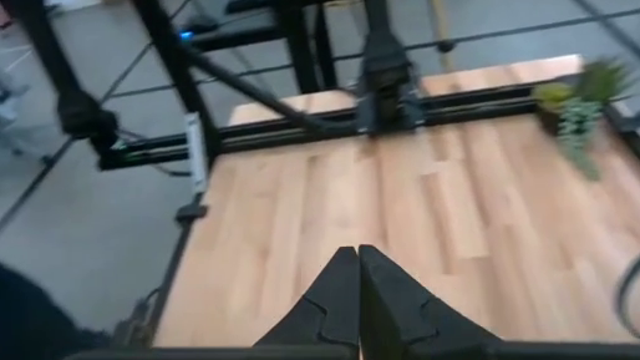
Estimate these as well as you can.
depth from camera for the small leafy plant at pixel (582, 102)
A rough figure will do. 25 in or so.
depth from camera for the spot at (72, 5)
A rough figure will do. 212 in or so.
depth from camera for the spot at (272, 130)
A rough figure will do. 34 in or so.
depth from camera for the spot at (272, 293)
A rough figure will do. 22 in or so.
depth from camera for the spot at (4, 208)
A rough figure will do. 96 in or so.
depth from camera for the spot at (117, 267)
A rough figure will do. 74 in or so.
